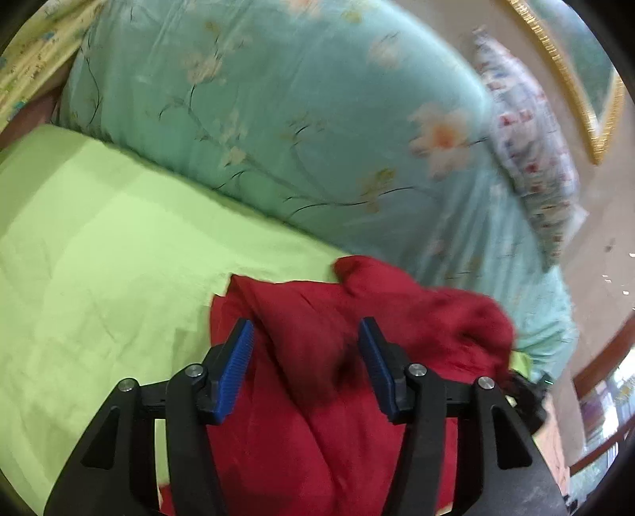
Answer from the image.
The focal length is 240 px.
camera-to-light green bed sheet near <99, 254> distance ... 17.8 centimeters
camera-to-teal floral quilt near <302, 119> distance ... 24.5 centimeters
camera-to-point at <234, 354> distance ... 8.8 centimeters
camera-to-point at <373, 122> distance ... 24.5 centimeters
camera-to-point at <247, 129> distance ... 25.3 centimeters
camera-to-point at <265, 247> distance ... 30.2 centimeters
further back: the point at <357, 93> or the point at <388, 250> ... The point at <388, 250>
